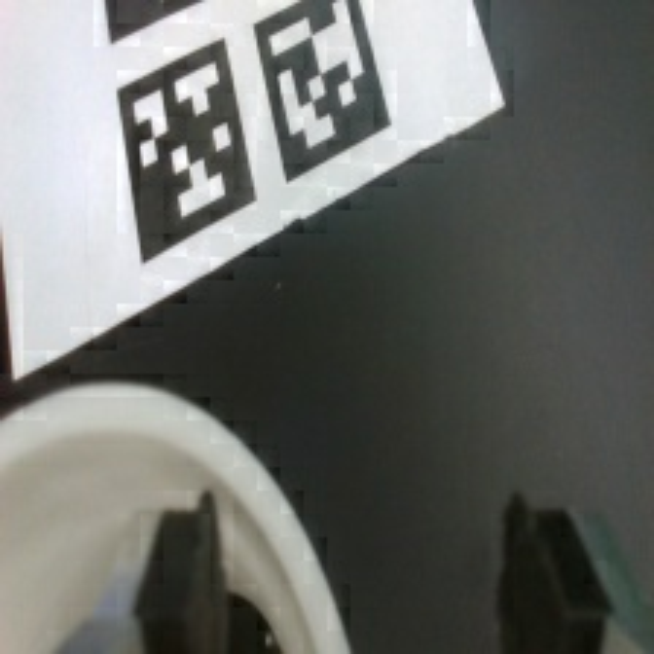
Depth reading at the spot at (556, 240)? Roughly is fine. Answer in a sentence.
I'd say 8 inches.

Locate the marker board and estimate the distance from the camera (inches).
(278, 147), 8 inches

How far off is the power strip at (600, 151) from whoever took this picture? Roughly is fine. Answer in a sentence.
I can't see the power strip here.

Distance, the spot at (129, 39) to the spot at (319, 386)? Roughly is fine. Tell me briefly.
Roughly 5 inches.

